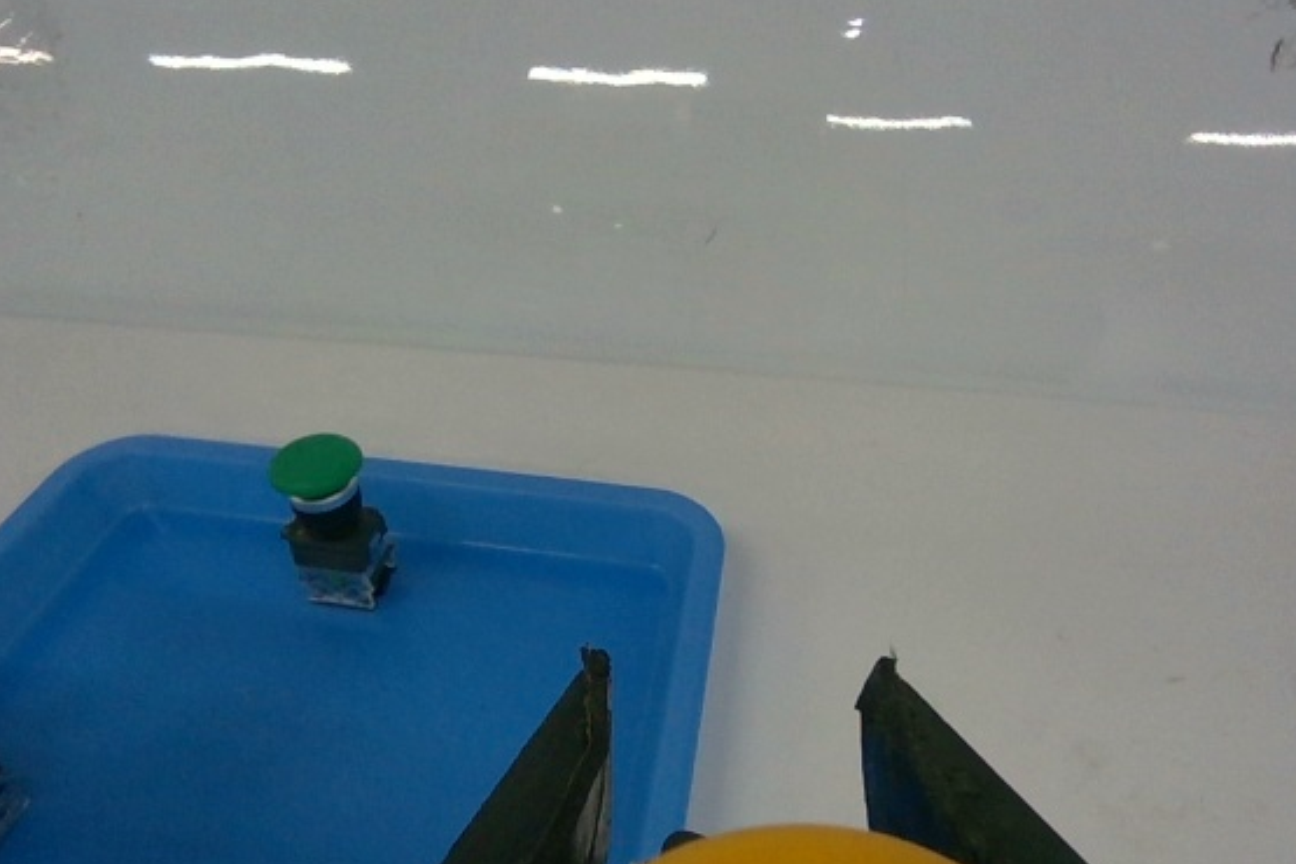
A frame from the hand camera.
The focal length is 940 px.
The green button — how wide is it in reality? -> 3.6 centimeters
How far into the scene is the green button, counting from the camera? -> 37.9 centimeters
